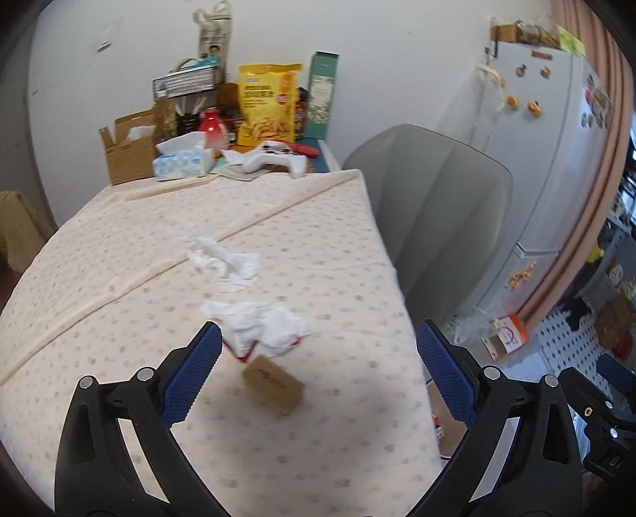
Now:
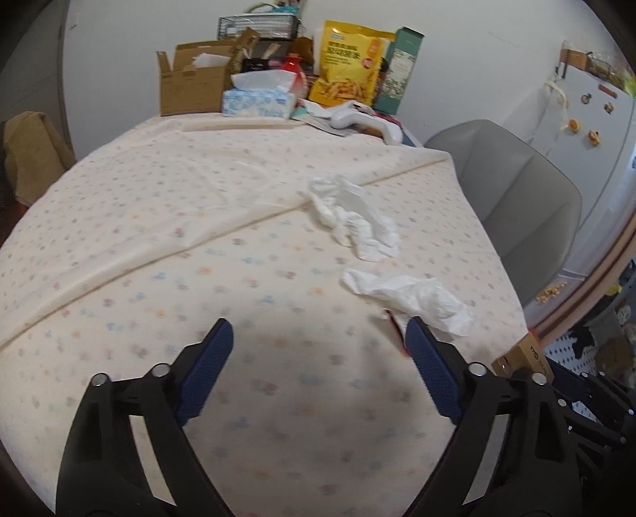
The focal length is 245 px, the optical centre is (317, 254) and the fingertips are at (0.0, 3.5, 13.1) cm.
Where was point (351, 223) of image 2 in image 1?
[212, 266]
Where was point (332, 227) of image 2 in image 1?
[202, 271]
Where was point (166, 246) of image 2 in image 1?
[105, 298]
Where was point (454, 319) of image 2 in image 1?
[273, 334]
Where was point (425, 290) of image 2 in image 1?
[251, 312]
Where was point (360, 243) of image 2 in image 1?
[217, 280]
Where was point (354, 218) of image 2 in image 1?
[213, 262]
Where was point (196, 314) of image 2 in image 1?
[120, 337]
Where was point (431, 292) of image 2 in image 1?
[257, 313]
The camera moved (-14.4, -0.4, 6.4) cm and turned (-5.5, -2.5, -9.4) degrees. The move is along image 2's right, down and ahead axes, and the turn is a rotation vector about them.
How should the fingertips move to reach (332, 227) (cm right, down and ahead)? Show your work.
In image 1: (202, 271)
Lens distortion: too large to triangulate
Estimated depth ≈ 23.0 cm
Right of the camera = (x - centre x) · depth / focal length = (332 - 317) · 23.0 / 245 = 1.4 cm
Down from the camera = (y - centre y) · depth / focal length = (227 - 254) · 23.0 / 245 = -2.5 cm
From the fingertips = (right, down, depth) - fingertips = (1.4, -2.5, 23.0) - (0.0, 3.5, 13.1) = (1.4, -6.0, 9.9) cm
Between the fingers? no
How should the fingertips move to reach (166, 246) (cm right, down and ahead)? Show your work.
In image 1: (105, 298)
Lens distortion: too large to triangulate
Estimated depth ≈ 17.5 cm
Right of the camera ≈ -12.5 cm
Down from the camera ≈ -0.7 cm
From the fingertips = (right, down, depth) - fingertips = (-12.5, -0.7, 17.5) - (0.0, 3.5, 13.1) = (-12.5, -4.2, 4.4) cm
Between the fingers? no
